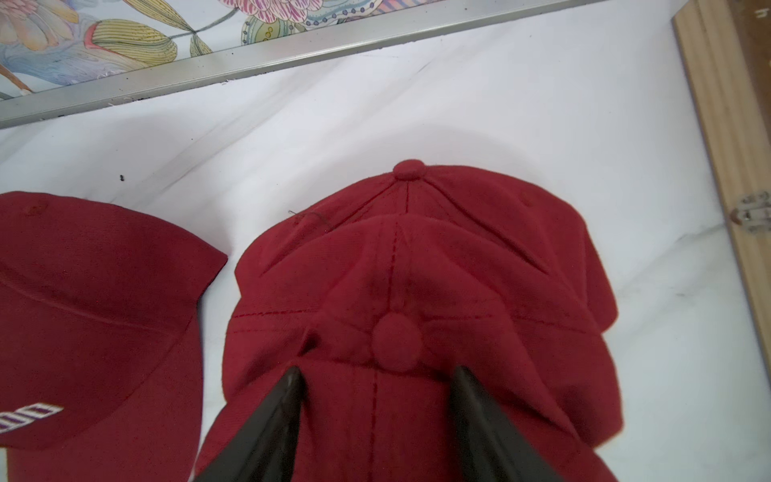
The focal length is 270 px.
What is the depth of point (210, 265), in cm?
18.4
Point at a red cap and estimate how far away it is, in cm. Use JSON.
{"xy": [105, 275], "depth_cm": 13.9}
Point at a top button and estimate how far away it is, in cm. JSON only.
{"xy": [410, 169], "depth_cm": 12.9}
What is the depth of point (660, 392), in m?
0.147
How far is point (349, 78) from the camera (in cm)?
19.9
